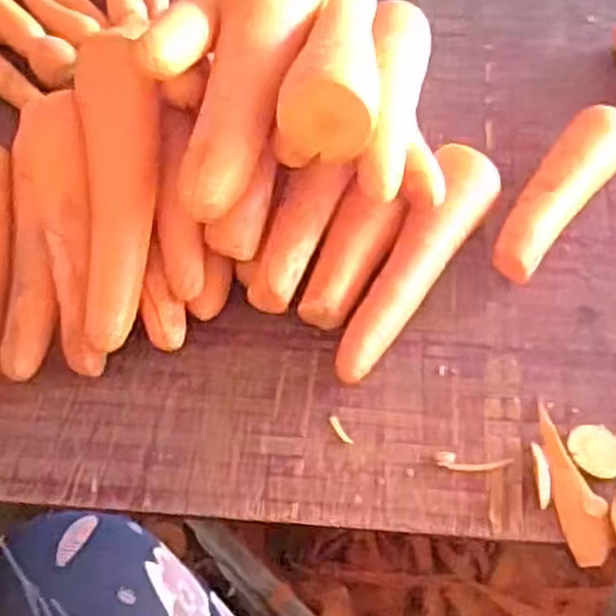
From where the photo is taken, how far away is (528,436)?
0.494 meters

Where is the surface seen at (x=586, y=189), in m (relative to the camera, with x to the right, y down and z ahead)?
(0.208, -0.088, 0.594)

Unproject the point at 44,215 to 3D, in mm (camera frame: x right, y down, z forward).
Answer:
(-177, -62, 574)

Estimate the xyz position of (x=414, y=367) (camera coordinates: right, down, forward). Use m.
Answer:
(0.071, 0.039, 0.535)

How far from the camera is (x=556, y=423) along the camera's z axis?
1.632ft

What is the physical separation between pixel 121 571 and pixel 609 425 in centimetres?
30.5

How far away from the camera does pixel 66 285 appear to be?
21.72 inches

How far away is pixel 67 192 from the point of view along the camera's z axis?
0.566 meters

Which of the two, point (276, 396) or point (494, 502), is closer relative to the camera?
point (494, 502)

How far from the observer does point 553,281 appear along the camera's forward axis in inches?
22.55

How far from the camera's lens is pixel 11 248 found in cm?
58.6

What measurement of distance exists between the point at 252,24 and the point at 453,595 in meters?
0.422

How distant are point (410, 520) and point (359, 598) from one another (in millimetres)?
149

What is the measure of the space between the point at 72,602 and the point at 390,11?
0.457 meters

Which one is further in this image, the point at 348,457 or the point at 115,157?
the point at 115,157

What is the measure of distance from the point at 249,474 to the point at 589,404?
22.1 centimetres

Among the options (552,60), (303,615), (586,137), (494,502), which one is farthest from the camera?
(552,60)

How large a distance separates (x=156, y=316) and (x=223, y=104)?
0.141 meters

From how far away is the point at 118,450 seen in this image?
517 mm

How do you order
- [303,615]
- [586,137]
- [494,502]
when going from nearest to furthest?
[494,502] → [303,615] → [586,137]

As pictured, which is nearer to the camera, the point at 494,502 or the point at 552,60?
the point at 494,502

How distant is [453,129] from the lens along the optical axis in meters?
0.678

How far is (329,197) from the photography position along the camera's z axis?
56.1 cm
